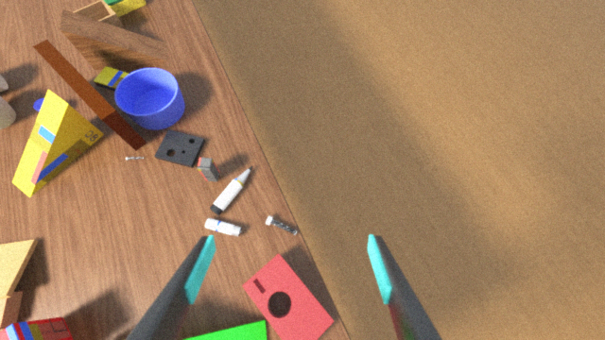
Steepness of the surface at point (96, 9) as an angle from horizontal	89°
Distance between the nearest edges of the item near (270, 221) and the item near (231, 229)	0.03 metres
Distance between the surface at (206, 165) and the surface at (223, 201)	0.06 metres
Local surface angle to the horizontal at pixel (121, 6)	89°
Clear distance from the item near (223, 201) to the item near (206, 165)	0.02 metres
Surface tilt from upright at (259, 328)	59°
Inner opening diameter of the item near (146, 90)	0.09 metres
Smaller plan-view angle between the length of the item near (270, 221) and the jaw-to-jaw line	25°
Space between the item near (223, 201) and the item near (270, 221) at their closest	0.06 metres
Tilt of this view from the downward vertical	23°
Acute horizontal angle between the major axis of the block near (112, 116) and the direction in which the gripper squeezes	43°
